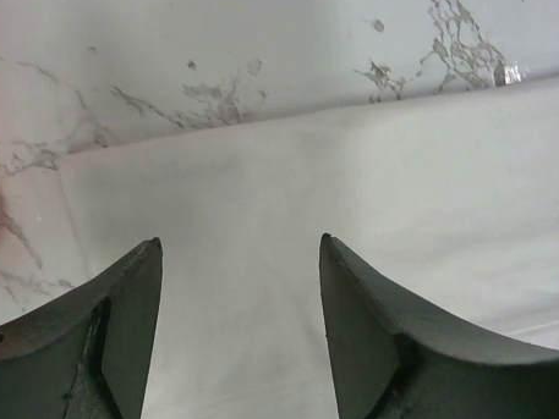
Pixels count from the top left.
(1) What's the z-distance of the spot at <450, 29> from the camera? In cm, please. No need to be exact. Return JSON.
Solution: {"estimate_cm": 21}
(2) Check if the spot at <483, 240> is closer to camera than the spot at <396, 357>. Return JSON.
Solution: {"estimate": false}
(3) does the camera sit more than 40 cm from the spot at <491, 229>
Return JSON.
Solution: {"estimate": false}
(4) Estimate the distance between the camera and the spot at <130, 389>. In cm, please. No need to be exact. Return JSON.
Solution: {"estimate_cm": 11}
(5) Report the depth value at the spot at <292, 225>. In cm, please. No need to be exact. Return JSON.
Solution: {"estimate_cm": 21}
